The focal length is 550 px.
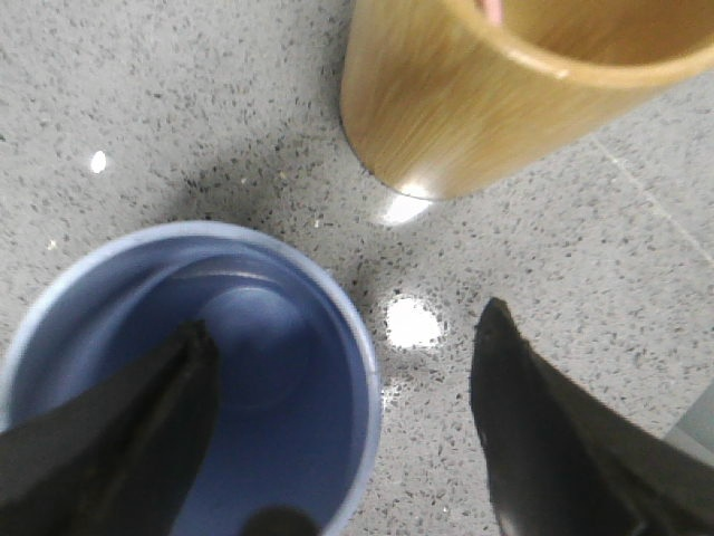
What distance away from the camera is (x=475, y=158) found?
0.15 m

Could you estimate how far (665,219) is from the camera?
0.773 ft

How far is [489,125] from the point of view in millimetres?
127

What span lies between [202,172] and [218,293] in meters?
0.05

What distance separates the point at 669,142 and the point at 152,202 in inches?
8.62

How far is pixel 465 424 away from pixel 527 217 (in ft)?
0.29

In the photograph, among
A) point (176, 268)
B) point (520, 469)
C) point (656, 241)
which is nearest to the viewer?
point (520, 469)

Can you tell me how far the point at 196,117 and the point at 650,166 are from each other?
0.19m

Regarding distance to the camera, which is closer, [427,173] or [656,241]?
[427,173]

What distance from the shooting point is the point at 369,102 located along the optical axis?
0.529 ft

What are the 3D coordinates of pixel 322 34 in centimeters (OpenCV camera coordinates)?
(-1.4, -8.6, 22.7)

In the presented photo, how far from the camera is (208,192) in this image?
0.22m

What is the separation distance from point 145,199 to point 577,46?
0.17 meters

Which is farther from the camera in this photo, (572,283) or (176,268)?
(572,283)

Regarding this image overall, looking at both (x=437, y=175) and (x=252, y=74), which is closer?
(x=437, y=175)

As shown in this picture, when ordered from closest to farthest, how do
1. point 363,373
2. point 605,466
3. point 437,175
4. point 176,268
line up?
point 605,466 → point 363,373 → point 176,268 → point 437,175

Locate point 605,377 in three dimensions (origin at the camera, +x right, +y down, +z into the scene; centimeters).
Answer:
(10.3, 5.6, 22.9)

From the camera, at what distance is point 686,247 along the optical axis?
0.773 ft

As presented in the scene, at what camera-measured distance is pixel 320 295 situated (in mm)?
125

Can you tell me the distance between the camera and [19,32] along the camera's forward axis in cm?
21.7

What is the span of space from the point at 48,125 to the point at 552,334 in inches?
8.62

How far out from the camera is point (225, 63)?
0.22 m

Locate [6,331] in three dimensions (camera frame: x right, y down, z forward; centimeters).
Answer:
(-13.4, 3.3, 20.9)
